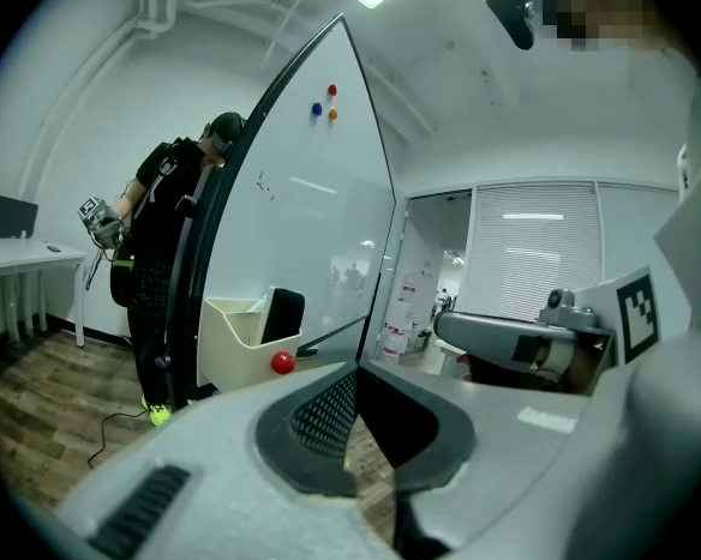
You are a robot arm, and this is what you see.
> Give me the depth of the spot at pixel (286, 359). (in inches)
The depth is 9 in.
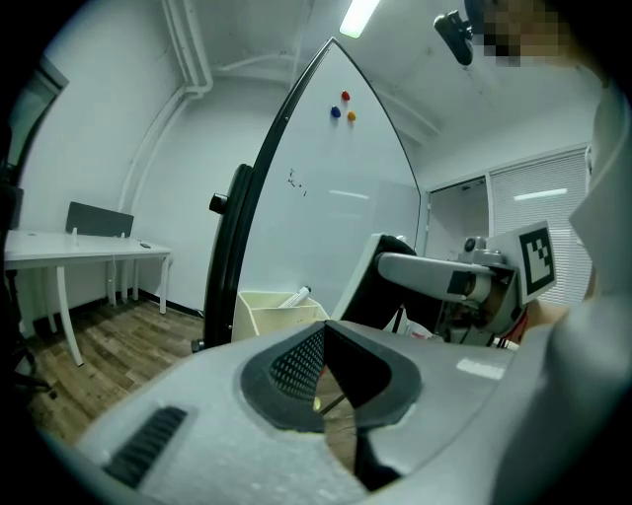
> Give me the depth of the spot at pixel (223, 235). (in inches)
The depth is 6 in.
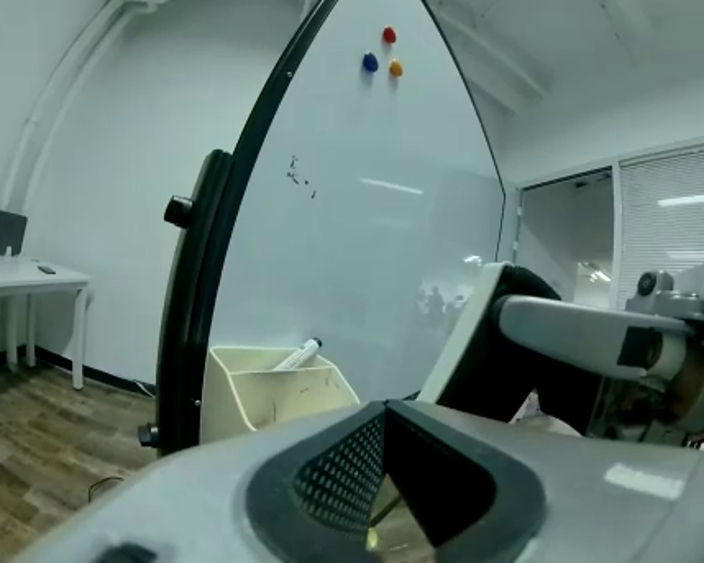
> Give me the depth of the box at (276, 384). (in inches)
The depth is 8 in.
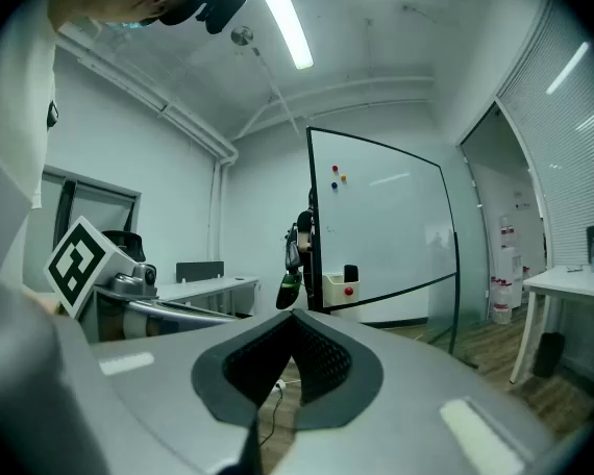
> Give me the depth of the whiteboard at (376, 234). (in inches)
The depth is 29 in.
